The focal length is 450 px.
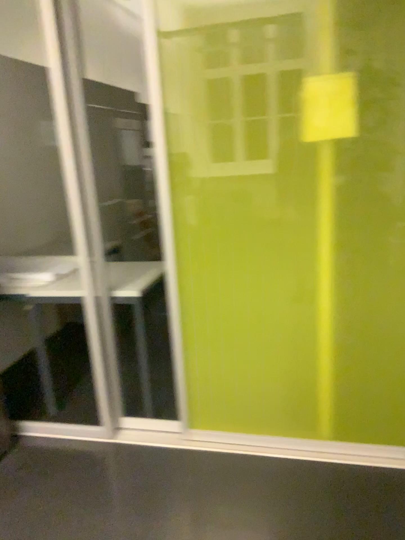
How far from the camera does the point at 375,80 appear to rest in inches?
64.5

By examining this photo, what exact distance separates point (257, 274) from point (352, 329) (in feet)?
1.50

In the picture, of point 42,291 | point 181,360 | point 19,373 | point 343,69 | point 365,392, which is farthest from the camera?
point 19,373

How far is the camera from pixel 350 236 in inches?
71.1

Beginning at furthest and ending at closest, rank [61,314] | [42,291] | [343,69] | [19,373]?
[61,314]
[19,373]
[42,291]
[343,69]

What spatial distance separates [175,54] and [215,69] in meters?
0.17

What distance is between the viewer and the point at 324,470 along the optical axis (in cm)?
194

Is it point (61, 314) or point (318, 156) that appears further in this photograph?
point (61, 314)

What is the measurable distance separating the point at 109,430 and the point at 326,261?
4.43 ft

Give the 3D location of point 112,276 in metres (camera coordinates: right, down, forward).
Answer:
(-0.44, 0.06, 2.20)

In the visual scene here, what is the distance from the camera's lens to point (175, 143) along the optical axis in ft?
6.06

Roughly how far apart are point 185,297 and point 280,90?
0.94 metres

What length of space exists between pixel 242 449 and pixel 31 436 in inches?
41.8

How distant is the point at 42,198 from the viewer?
323 cm

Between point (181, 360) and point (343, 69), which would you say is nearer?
point (343, 69)

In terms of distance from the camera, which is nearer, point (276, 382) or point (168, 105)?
point (168, 105)

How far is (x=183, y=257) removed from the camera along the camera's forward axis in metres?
1.99

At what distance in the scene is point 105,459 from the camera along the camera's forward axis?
2.09 metres

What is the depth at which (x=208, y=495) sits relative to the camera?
72.2 inches

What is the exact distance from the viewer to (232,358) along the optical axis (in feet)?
6.77

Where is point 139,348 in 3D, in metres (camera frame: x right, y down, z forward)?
(-0.42, 0.56, 3.01)

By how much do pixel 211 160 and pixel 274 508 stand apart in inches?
54.8

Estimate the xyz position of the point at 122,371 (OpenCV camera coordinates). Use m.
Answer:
(-0.51, 0.69, 2.91)
